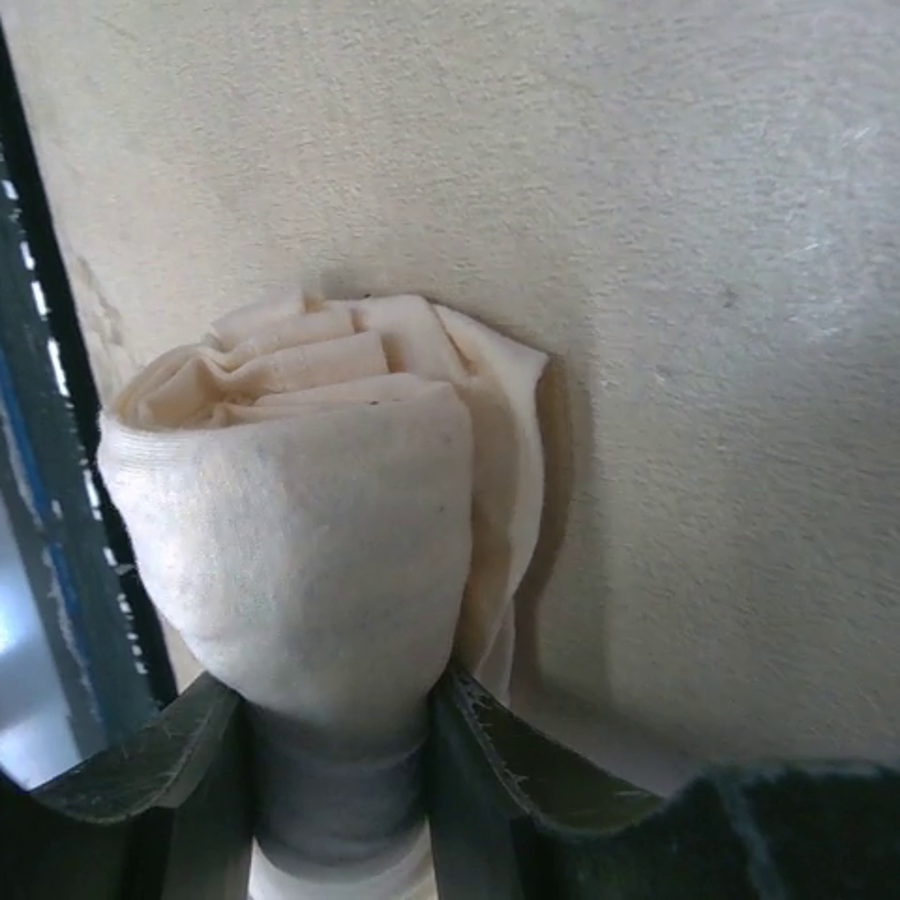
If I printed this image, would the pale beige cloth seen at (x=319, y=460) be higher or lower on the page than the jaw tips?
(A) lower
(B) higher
(B)
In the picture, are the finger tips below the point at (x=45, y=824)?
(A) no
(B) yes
(A)
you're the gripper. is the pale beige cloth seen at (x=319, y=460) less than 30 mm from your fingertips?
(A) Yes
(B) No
(B)
